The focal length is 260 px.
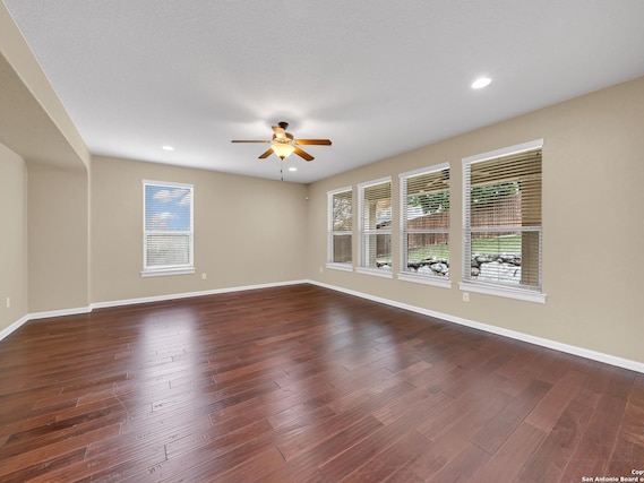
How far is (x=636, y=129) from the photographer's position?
7.83 ft

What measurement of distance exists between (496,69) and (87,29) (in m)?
3.14

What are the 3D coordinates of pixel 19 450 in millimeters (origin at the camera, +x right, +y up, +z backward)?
(-1744, -1207, -1437)

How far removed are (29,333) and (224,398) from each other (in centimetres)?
322

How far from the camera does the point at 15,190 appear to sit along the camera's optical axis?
3290mm

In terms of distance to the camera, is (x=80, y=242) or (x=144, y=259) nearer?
(x=80, y=242)

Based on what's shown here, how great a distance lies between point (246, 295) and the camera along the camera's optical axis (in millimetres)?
5316

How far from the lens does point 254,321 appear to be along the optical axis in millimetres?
3719

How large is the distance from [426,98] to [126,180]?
16.4 ft

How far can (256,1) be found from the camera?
5.06 feet

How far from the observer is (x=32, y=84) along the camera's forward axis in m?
1.92

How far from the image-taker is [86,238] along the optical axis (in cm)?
398

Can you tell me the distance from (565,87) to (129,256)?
647 centimetres

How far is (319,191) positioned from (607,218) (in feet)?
16.0

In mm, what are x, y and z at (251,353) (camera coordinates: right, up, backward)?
(-752, -1195, -2714)

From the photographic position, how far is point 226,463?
1.39 meters

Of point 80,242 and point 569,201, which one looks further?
point 80,242

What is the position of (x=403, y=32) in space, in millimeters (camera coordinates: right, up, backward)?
(567, 1463, -1795)

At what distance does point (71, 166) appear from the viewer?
372cm

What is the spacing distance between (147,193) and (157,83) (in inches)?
123

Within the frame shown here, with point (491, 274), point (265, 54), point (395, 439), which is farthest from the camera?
point (491, 274)

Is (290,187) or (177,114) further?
(290,187)

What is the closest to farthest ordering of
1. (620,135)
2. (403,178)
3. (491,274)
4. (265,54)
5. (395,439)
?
1. (395,439)
2. (265,54)
3. (620,135)
4. (491,274)
5. (403,178)
